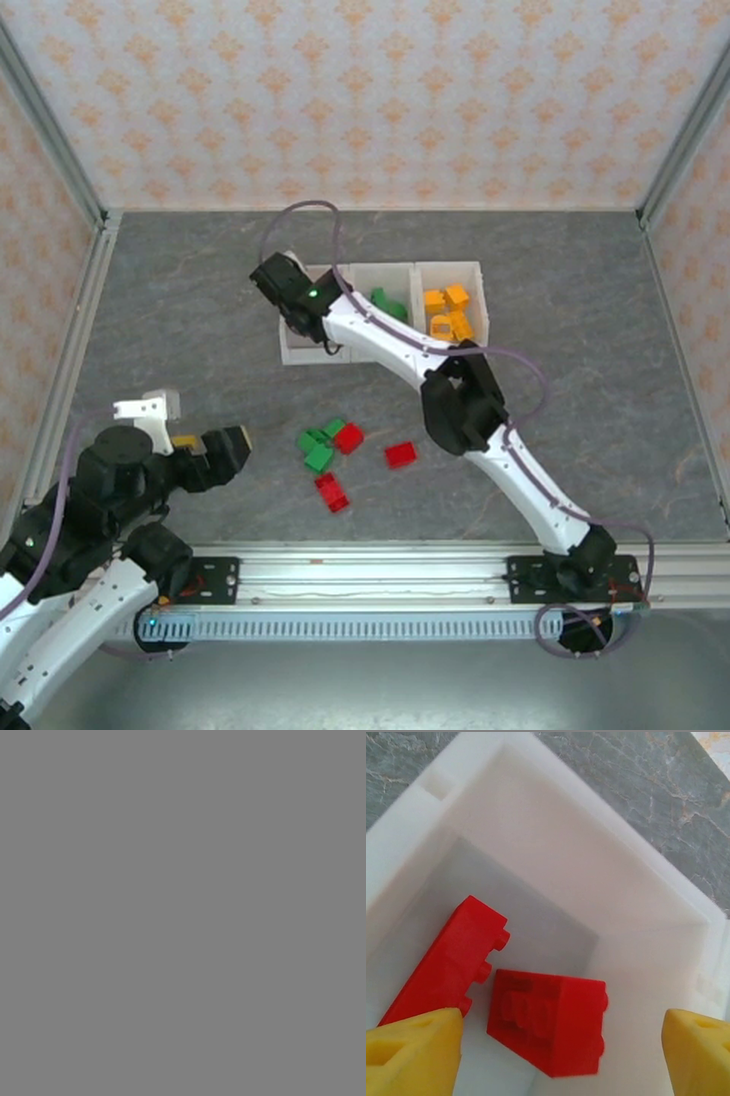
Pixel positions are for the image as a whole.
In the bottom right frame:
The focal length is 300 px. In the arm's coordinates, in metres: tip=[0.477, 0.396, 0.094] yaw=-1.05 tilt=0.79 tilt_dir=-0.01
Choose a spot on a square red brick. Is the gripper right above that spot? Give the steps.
Square red brick: at (549, 1020)
Where the gripper would land: (560, 1021)
Offset right in the picture: about -0.002 m
Offset up in the picture: about 0.000 m
Picture right, in the arm's axes = (cos(yaw), sin(yaw)) = (cos(-1.05), sin(-1.05)) = (0.498, -0.867)
Picture up, in the arm's axes = (-sin(yaw), cos(yaw)) = (0.867, 0.498)
Move = offset right * picture right + offset up * picture up = -0.002 * (0.498, -0.867) + 0.000 * (0.867, 0.498) = (-0.001, 0.002) m
Target = tip + move = (0.477, 0.396) + (-0.001, 0.002) = (0.476, 0.398) m
Length of the move = sqrt((-0.001)^2 + 0.002^2) = 0.002 m
Lined up (within 0.02 m)? 0.002 < 0.02, so yes
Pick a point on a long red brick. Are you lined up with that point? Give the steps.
Long red brick: at (447, 960)
Where the gripper would land: (560, 1021)
Offset right in the picture: about -0.033 m
Offset up in the picture: about 0.020 m
Picture right, in the arm's axes = (cos(yaw), sin(yaw)) = (cos(-1.05), sin(-1.05)) = (0.498, -0.867)
Picture up, in the arm's axes = (-sin(yaw), cos(yaw)) = (0.867, 0.498)
Move = offset right * picture right + offset up * picture up = -0.033 * (0.498, -0.867) + 0.020 * (0.867, 0.498) = (0.001, 0.039) m
Target = tip + move = (0.477, 0.396) + (0.001, 0.039) = (0.478, 0.435) m
Length of the move = sqrt(0.001^2 + 0.039^2) = 0.039 m
Lined up (within 0.02 m)? 0.039 >= 0.02, so no
